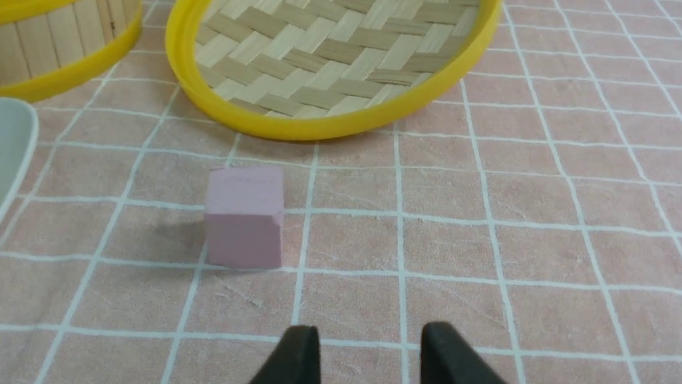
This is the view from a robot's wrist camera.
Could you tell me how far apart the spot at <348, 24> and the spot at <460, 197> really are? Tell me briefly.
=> About 17 centimeters.
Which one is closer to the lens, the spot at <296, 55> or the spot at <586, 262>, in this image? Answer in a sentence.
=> The spot at <586, 262> sits closer.
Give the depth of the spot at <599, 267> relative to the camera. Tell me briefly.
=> About 30 centimeters from the camera.
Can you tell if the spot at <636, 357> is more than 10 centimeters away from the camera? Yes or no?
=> Yes
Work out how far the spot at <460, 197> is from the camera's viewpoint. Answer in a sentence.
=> Its depth is about 33 centimeters.
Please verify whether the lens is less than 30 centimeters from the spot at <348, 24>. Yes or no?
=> No
